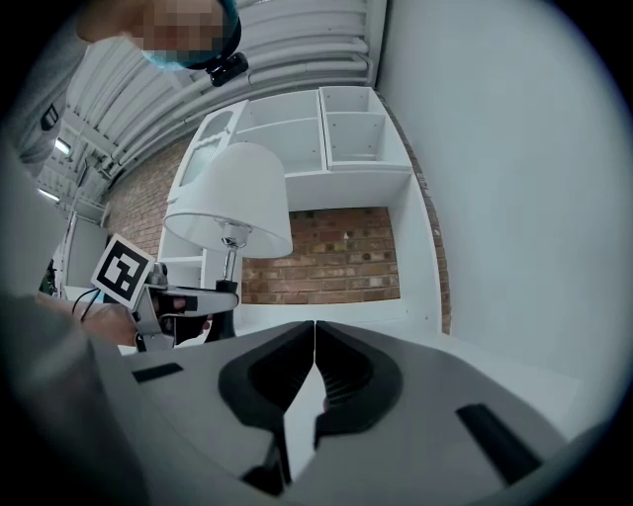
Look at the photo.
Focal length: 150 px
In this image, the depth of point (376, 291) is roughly 25.3 in.
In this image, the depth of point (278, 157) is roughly 28.0 in.
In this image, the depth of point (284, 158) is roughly 28.4 in.
